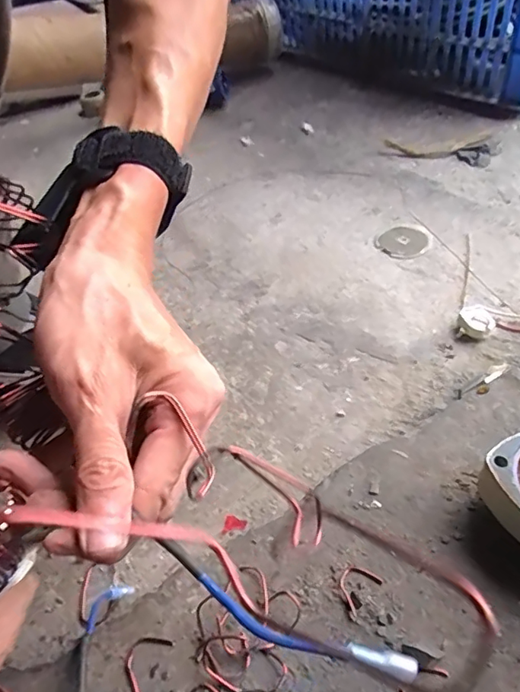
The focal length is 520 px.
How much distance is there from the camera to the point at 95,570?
339 millimetres

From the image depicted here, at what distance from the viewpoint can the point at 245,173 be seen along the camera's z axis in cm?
68.2

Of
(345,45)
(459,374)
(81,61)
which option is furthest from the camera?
(345,45)

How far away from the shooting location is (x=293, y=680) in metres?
0.23

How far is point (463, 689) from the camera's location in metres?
0.22

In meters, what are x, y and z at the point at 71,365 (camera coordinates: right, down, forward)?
(-0.071, 0.008, 0.202)

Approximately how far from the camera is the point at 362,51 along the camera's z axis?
2.687 ft

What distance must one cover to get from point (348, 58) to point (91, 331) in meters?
0.81

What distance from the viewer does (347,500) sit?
0.966ft

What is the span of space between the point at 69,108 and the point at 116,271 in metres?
0.79

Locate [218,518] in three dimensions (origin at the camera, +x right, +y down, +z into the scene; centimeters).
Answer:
(-2.8, 12.0, 35.4)

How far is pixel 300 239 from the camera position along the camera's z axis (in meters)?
0.56

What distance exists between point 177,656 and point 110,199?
0.22 metres

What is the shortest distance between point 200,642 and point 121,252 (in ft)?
0.64

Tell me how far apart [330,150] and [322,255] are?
23.1 cm

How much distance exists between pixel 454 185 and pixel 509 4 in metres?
0.24

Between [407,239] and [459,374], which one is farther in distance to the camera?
[407,239]

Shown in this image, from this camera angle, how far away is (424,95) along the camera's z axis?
75.8cm

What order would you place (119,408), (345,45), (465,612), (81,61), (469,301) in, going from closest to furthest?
(119,408) < (465,612) < (469,301) < (81,61) < (345,45)

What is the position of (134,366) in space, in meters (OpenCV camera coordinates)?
(-0.050, 0.009, 0.213)

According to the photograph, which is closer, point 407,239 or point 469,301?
point 469,301

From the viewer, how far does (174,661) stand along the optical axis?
24.9 centimetres

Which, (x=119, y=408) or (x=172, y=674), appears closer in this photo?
(x=119, y=408)
